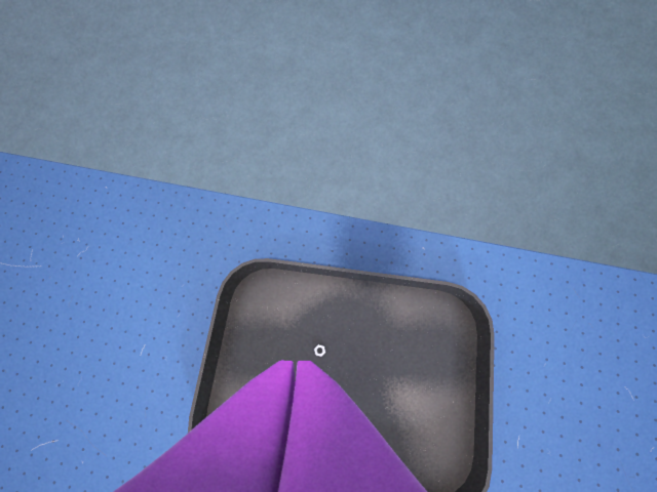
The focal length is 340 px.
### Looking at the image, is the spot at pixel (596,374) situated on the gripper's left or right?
Right.

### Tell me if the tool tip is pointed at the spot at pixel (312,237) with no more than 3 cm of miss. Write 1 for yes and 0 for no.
0

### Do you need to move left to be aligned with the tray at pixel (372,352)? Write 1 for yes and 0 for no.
0

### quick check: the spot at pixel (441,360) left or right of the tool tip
Right.

